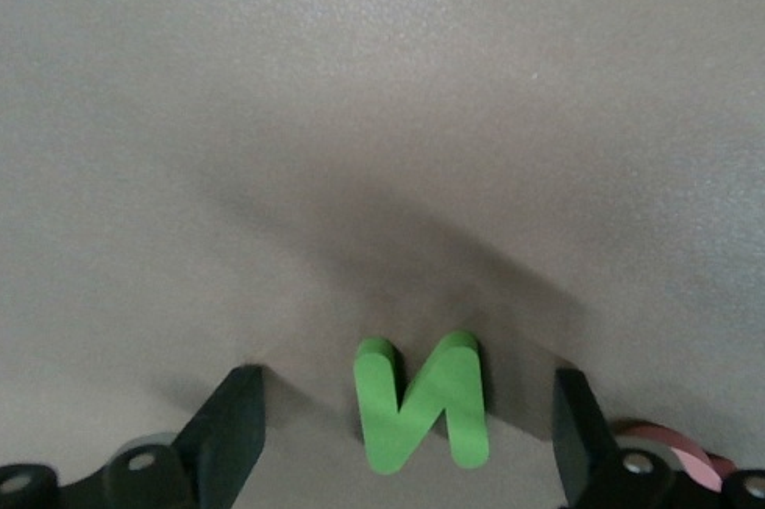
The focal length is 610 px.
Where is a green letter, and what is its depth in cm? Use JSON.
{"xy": [448, 381], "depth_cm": 14.2}
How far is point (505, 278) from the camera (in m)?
0.144
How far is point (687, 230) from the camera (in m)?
0.141
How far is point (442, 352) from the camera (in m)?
0.142
